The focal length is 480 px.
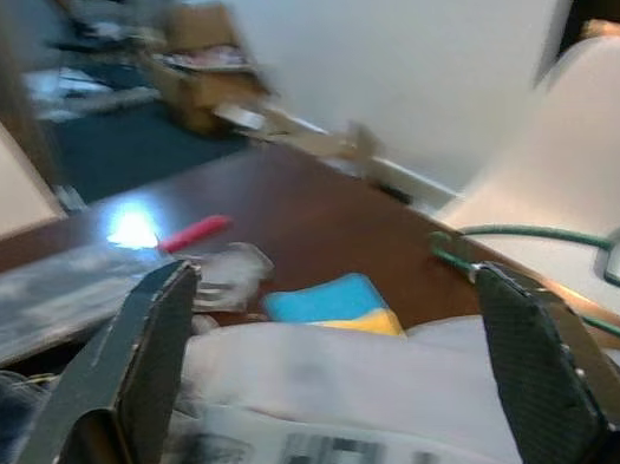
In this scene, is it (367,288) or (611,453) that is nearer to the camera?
(611,453)

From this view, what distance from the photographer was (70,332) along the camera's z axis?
0.346 metres

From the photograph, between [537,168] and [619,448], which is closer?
[619,448]

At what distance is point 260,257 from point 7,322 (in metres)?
0.216

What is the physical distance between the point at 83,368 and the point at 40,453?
0.014 m

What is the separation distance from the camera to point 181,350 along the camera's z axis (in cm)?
10.0

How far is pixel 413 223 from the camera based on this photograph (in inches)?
20.72

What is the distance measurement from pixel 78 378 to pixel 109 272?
13.67 inches

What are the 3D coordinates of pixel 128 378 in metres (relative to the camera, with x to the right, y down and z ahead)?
(-0.027, 0.022, 0.071)

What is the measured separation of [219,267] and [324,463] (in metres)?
0.255

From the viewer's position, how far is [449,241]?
49.7cm

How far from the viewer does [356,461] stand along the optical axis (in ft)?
0.672

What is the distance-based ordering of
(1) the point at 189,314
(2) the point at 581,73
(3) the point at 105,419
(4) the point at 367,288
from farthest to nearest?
(2) the point at 581,73 → (4) the point at 367,288 → (1) the point at 189,314 → (3) the point at 105,419

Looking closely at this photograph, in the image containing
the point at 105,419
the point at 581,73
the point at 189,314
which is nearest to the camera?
the point at 105,419

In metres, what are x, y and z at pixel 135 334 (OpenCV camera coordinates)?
(-0.028, 0.016, 0.077)

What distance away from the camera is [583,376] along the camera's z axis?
0.076 metres

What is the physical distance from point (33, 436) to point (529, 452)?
81 millimetres

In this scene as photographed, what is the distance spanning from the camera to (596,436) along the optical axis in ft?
0.232

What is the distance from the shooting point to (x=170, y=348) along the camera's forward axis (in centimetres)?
9.1

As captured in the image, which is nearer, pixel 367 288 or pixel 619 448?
pixel 619 448

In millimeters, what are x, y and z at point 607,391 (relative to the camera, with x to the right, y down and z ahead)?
(45, 24, 73)

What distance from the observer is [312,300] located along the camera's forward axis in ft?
1.383

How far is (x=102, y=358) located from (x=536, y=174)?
3.094 ft
